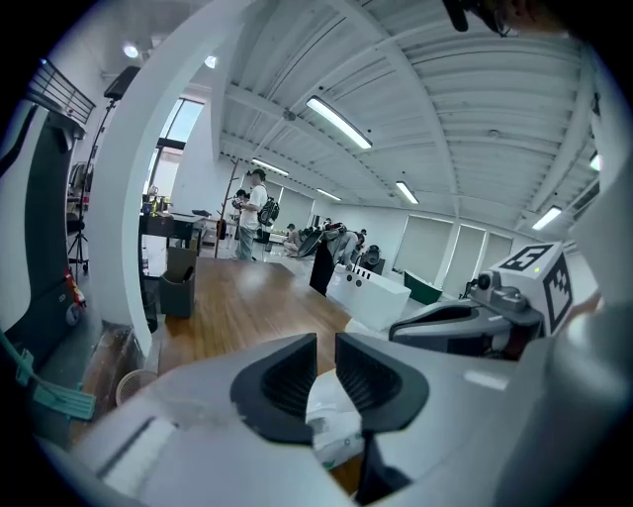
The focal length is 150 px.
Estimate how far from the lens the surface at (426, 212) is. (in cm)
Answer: 370
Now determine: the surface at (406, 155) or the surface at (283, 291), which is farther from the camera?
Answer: surface at (406, 155)
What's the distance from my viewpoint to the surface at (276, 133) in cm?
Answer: 252
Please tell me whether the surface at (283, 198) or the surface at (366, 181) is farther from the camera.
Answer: surface at (283, 198)
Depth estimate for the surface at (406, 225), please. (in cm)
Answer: 414
